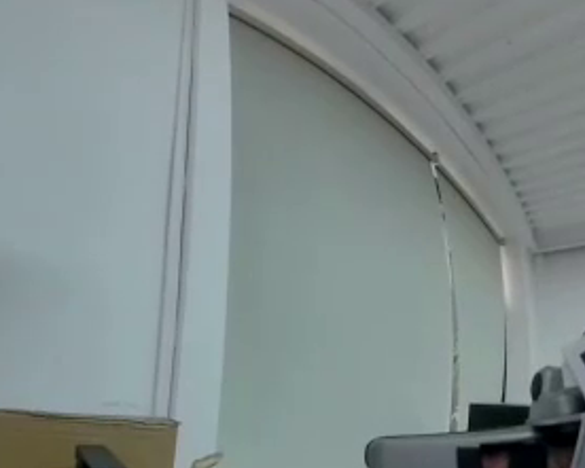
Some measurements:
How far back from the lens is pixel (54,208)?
about 0.448 metres
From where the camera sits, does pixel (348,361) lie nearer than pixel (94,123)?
nope
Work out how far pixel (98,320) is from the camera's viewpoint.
about 0.434 metres
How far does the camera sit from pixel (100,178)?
about 0.530 metres
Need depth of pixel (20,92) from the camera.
about 0.473 metres
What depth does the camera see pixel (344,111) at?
about 1.736 metres
